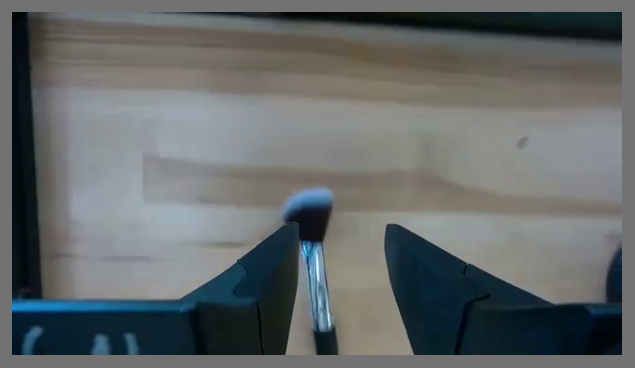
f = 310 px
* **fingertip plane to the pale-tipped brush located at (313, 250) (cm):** 4
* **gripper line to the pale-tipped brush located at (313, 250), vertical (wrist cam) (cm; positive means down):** +3
